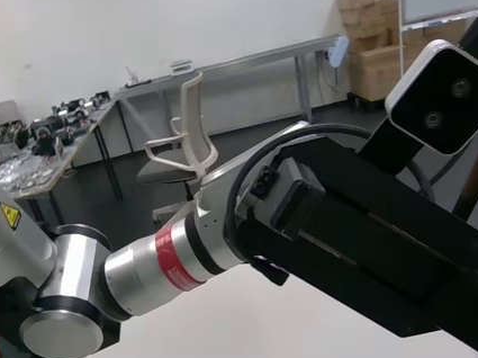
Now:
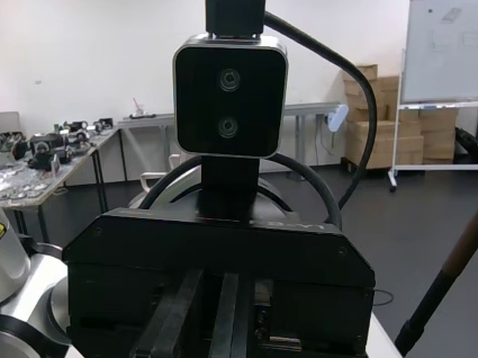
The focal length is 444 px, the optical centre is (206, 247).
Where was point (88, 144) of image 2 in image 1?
[88, 121]
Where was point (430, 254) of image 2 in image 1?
[451, 180]
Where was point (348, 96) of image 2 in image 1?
[346, 26]
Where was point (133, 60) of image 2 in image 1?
[118, 26]
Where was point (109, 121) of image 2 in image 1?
[106, 94]
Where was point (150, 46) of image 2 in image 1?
[133, 9]
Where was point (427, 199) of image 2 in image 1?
hidden
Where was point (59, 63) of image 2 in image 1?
[45, 43]
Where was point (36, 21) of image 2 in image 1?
[14, 3]
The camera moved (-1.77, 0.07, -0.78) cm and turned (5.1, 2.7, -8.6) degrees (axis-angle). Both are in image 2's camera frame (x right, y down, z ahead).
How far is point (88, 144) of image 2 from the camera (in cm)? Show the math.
Match in image 1: (88, 121)
Lens distortion: small
Without the rotation = (88, 121) rotated by (-5.1, -2.7, 8.6) degrees = (85, 144)
Disparity in x = 85 − 88 = -3 px, too small to triangulate
Depth by eye ≈ 367.9 cm
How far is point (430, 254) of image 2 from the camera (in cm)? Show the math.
Match in image 1: (451, 180)
Lens distortion: small
Without the rotation = (451, 180) rotated by (-5.1, -2.7, 8.6) degrees = (427, 256)
Disparity in x = 427 − 430 = -3 px, too small to triangulate
Depth by eye ≈ 293.4 cm
